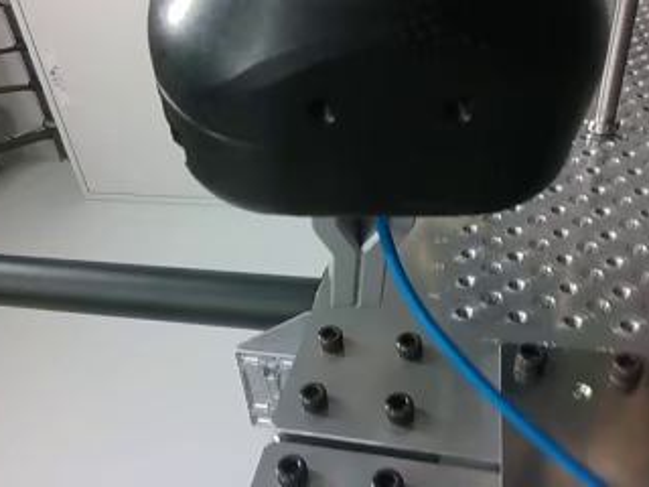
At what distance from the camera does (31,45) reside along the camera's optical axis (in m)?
1.467

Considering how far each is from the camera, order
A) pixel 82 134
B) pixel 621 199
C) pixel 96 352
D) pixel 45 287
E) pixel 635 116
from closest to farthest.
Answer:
1. pixel 621 199
2. pixel 45 287
3. pixel 635 116
4. pixel 96 352
5. pixel 82 134

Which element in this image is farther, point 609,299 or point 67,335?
point 67,335

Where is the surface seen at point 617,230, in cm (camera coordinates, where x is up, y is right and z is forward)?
(0.6, 13.3, 28.4)

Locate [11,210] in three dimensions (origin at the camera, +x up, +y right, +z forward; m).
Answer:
(0.093, -0.876, 1.714)

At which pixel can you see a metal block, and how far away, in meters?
(362, 374), 0.224 meters

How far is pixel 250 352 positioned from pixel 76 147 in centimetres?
152.1

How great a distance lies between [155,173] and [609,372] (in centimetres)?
152.5

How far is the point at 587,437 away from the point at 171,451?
95.1 centimetres

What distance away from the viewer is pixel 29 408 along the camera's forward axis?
1138 millimetres

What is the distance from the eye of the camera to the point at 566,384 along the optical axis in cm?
20.7

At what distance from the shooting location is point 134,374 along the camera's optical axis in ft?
3.880

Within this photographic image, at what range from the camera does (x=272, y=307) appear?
309 millimetres

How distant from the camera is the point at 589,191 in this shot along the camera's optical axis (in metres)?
0.313

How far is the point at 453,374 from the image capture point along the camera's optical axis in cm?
22.0

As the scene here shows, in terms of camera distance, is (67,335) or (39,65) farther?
(39,65)

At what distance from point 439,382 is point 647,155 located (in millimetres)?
203

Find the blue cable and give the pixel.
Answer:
(443, 335)

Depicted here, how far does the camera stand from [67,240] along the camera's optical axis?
5.130 feet
